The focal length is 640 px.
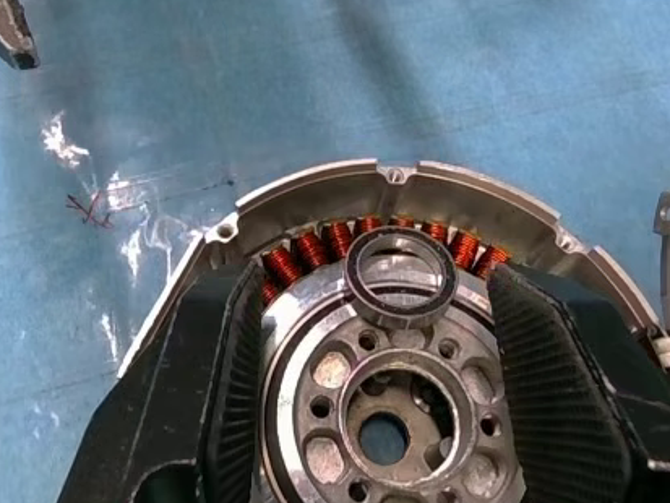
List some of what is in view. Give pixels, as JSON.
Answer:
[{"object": "small metal ring", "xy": [401, 278]}]

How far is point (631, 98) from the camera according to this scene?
189 millimetres

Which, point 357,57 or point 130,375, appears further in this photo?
point 357,57

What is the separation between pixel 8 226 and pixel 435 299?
10.1 cm

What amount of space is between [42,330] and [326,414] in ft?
0.23

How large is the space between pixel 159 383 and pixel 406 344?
5.4 centimetres

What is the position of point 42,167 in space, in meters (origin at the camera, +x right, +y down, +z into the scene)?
(-0.072, -0.021, 0.154)

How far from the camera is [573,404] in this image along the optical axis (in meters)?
0.07

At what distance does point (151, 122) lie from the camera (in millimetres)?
163

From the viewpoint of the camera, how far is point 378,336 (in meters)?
0.11

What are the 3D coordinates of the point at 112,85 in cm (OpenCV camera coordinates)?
(-5.9, -4.4, 16.6)

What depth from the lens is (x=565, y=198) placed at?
17.0 cm

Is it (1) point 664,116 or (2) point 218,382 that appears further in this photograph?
(1) point 664,116

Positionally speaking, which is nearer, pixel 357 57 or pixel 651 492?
pixel 651 492

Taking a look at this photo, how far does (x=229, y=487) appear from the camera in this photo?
0.07 m

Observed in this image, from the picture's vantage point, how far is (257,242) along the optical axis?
0.12 m

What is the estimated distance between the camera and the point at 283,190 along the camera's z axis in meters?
0.12

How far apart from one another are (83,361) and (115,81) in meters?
0.07
